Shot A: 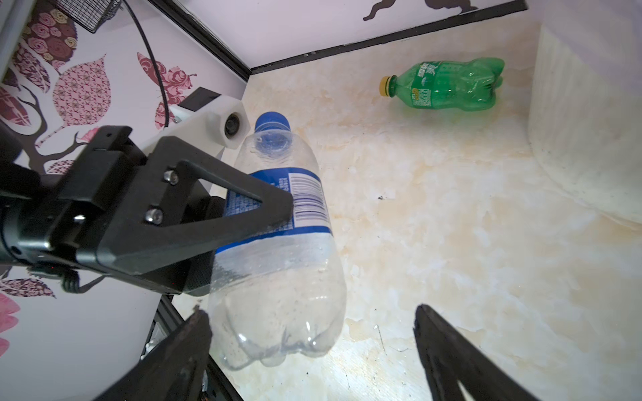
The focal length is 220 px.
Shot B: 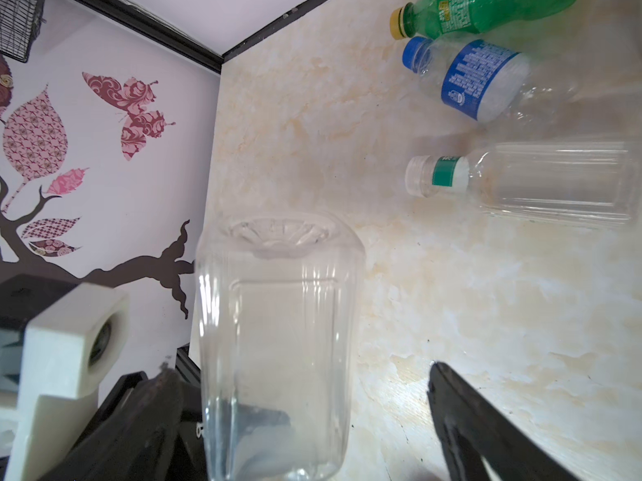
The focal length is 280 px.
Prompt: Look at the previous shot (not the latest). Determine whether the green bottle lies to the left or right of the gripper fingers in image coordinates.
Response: Right

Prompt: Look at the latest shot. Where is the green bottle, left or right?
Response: Right

